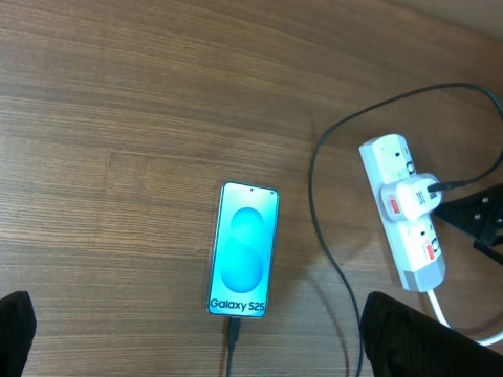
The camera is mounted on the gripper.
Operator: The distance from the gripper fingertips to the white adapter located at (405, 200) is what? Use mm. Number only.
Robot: 392
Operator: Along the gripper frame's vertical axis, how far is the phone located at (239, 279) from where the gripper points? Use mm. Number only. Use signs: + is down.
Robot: 182
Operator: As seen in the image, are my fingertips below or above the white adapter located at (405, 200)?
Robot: below
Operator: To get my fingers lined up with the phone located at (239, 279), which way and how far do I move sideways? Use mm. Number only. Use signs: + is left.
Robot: -41
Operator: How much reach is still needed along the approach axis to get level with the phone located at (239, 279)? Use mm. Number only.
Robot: 223
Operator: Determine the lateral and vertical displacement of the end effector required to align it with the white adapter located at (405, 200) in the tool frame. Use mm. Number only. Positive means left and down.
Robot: -242, 117
